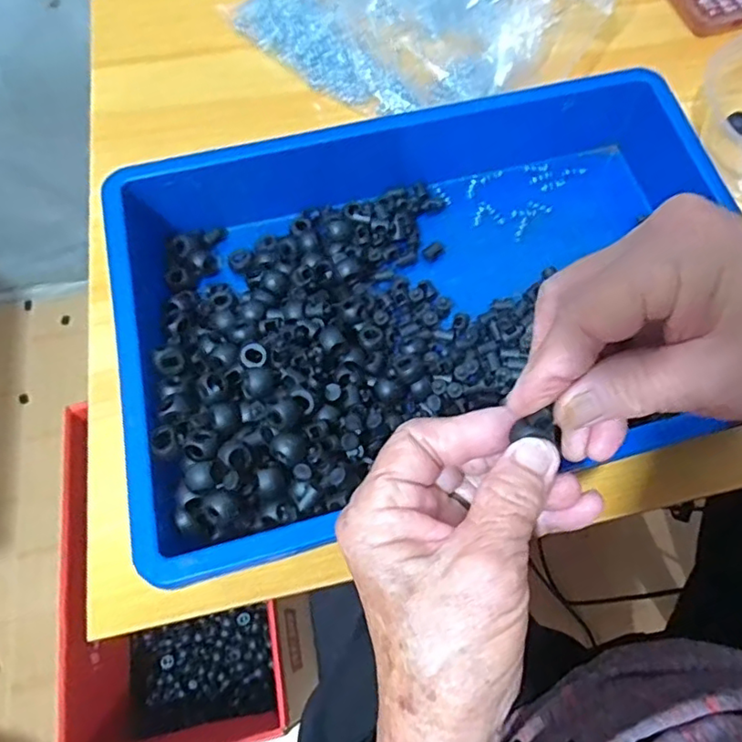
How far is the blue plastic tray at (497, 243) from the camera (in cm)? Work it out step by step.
Endpoints: (115, 332), (733, 208)
True span ≈ 39.2 cm
Apparent span = √((733 − 115)² + (332 − 208)²) = 630 px
Focal length ≈ 570 px
Depth = focal length × true span / apparent span = 570 × 39.2 / 630 = 35.5 cm
